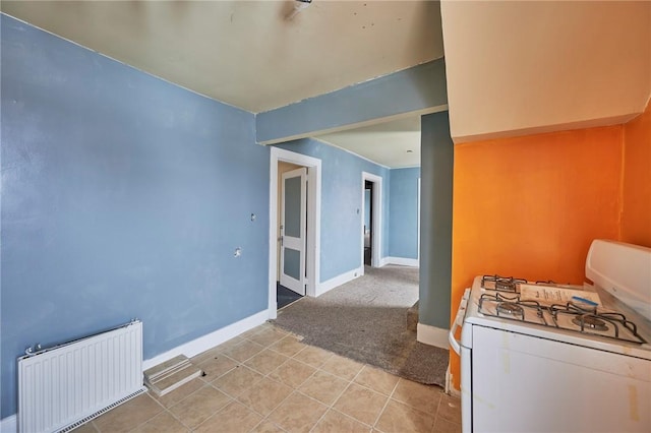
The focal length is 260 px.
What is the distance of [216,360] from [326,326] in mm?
1176

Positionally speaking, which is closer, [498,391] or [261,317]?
[498,391]

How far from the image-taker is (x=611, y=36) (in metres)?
1.04

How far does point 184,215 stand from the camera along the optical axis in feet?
7.47

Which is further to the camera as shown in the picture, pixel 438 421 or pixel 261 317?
pixel 261 317

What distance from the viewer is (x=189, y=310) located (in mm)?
2334

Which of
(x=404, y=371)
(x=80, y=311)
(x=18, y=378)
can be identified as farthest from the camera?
(x=404, y=371)

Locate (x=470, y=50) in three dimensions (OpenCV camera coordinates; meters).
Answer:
(0.70, -0.80, 1.25)

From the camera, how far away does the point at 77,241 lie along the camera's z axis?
1692 millimetres

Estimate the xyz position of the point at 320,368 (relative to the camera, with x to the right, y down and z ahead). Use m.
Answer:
(-0.04, 1.28, 2.18)

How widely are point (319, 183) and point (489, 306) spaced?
3060 mm

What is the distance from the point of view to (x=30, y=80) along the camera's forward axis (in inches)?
59.6

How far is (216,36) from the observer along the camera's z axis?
1561 millimetres

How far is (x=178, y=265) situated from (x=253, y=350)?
3.46 feet

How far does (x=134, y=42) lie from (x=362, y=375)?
2.85m

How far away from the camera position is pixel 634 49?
3.47 feet

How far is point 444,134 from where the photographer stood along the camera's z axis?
8.04ft

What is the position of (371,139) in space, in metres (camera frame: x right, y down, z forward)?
(0.68, -1.13, 3.80)

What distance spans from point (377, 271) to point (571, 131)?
4.40 metres

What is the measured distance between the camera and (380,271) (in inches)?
219

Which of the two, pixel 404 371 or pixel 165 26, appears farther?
pixel 404 371

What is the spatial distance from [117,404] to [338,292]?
289cm

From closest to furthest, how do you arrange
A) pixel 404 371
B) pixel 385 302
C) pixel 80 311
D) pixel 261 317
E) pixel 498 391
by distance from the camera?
pixel 498 391
pixel 80 311
pixel 404 371
pixel 261 317
pixel 385 302
